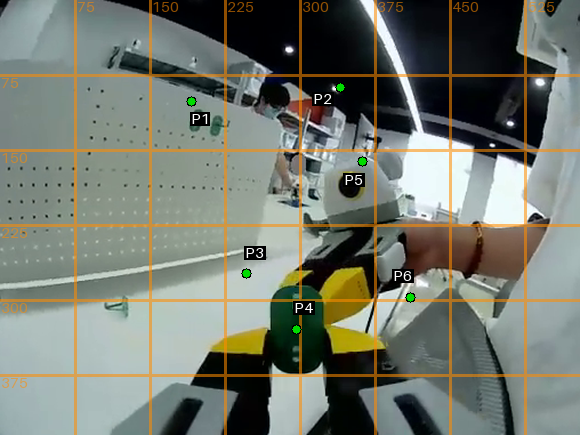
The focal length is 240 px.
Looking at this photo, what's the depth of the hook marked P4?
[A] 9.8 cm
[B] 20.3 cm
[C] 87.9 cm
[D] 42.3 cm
[A]
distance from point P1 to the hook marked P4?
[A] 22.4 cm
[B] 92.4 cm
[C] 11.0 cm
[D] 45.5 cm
[D]
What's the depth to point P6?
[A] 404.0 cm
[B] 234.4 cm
[B]
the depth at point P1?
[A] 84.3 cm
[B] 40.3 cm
[B]
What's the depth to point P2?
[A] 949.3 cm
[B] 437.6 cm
[B]
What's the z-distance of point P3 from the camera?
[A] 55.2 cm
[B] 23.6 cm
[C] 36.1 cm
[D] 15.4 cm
[A]
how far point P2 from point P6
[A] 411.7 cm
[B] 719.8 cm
[A]
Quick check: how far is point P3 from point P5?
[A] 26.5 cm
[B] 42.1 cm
[B]
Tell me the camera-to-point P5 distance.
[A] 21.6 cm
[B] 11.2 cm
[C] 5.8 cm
[A]
